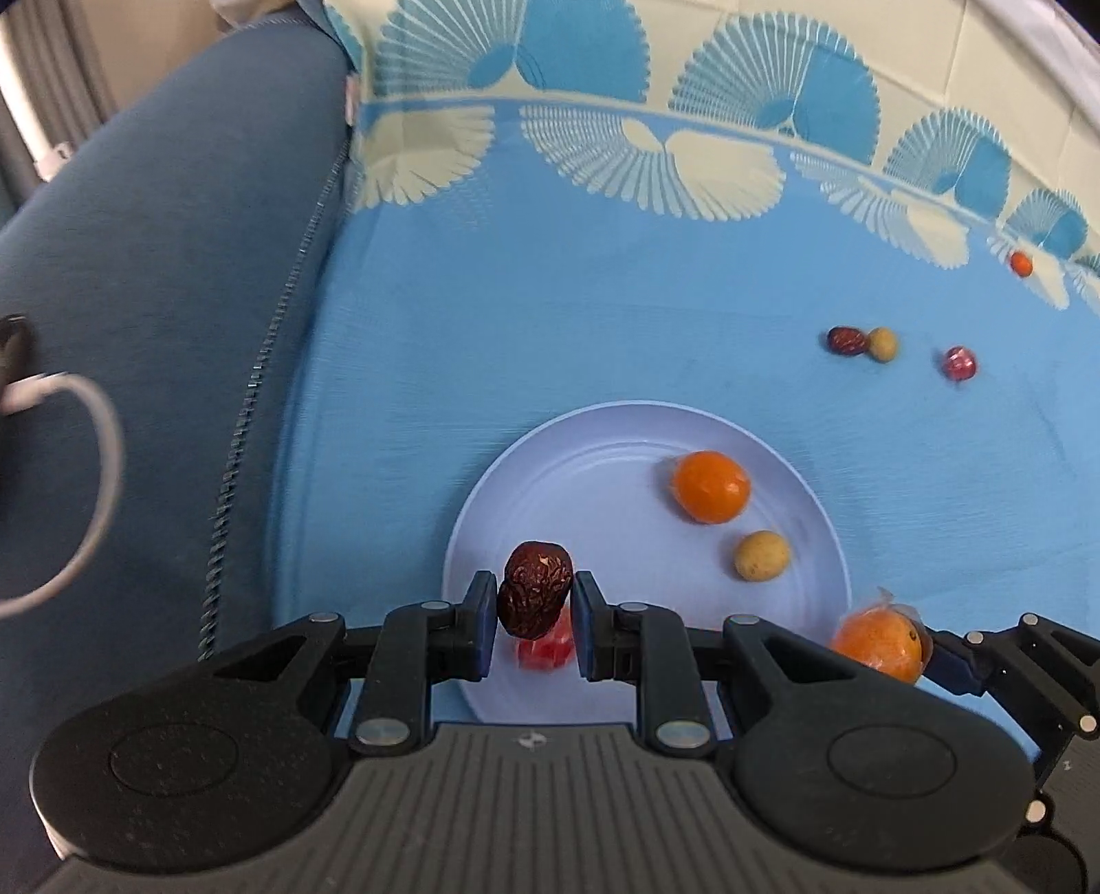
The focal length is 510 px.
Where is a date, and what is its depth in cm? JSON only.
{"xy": [533, 594], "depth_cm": 13.6}
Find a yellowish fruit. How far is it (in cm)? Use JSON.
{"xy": [762, 557], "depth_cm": 22.9}
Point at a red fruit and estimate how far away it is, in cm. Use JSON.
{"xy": [845, 340], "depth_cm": 32.0}
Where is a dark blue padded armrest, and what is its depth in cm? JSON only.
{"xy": [162, 268], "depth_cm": 17.2}
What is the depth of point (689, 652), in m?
0.08
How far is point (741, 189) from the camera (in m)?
0.42
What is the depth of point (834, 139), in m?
0.44
